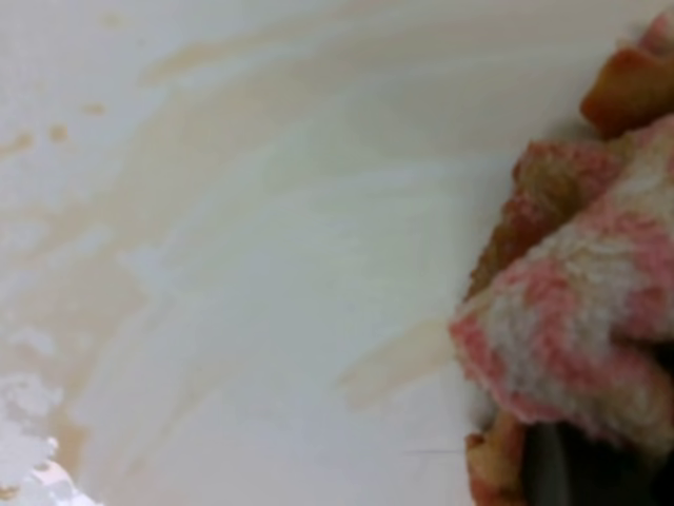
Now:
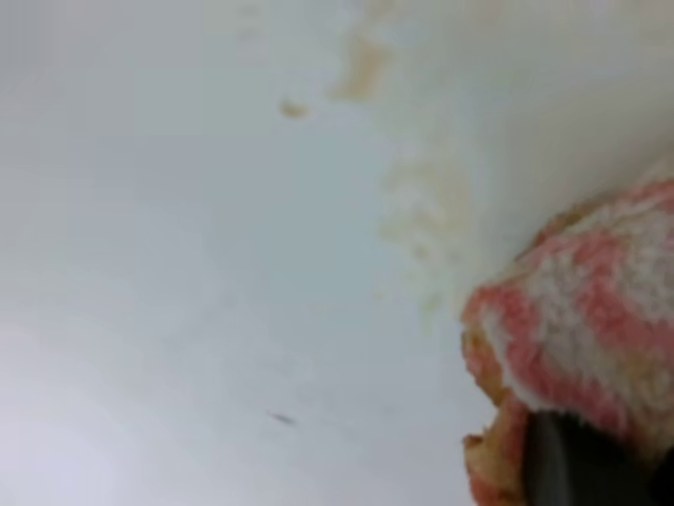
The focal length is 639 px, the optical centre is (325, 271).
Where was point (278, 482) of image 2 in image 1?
out of view
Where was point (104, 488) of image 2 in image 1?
out of view
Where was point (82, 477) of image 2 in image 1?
out of view
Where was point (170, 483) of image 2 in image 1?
out of view
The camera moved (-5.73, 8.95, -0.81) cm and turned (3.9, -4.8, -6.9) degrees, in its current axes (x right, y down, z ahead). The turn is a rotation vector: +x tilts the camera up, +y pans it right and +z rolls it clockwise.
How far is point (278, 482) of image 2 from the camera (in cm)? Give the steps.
Same point in image 1: out of view, so can't triangulate
Estimated depth ≈ 18.8 cm
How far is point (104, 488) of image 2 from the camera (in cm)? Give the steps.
Same point in image 1: out of view, so can't triangulate
Estimated depth ≈ 20.0 cm
